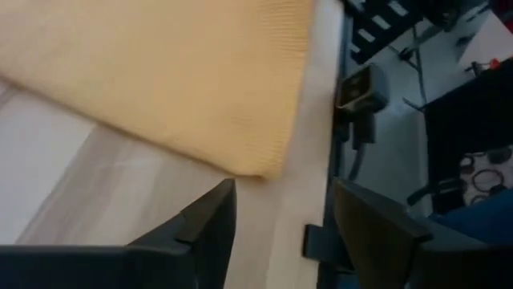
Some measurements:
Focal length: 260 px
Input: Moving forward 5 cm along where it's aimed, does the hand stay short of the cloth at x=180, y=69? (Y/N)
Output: Y
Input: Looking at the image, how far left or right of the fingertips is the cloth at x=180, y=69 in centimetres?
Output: left 7.2
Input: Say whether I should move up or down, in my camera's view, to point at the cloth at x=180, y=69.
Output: up
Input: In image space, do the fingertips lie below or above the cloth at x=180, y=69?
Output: below
